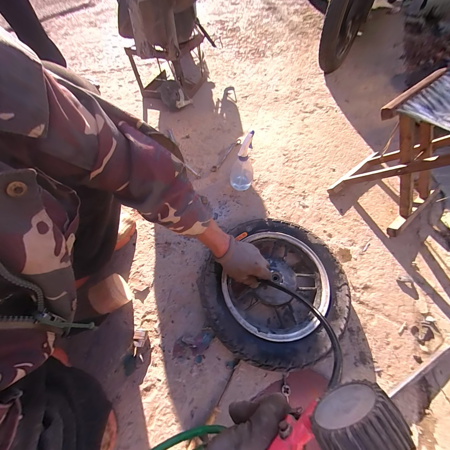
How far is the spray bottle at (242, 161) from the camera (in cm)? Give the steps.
Edges: (248, 132), (246, 189)
Real size across the line of sight ≈ 19.8 cm
Apparent size = √((248 - 246)² + (189 - 132)²) = 57 px
Focal length ≈ 190 px
Distance from the camera = focal length × real size / apparent size = 190 × 19.8 / 57 = 66.0 cm
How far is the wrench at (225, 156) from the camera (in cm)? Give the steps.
Edges: (240, 138), (211, 171)
Real size across the line of sight ≈ 18.5 cm
Apparent size = √((240 - 211)² + (171 - 138)²) = 44 px
Distance from the camera = focal length × real size / apparent size = 190 × 18.5 / 44 = 79.9 cm
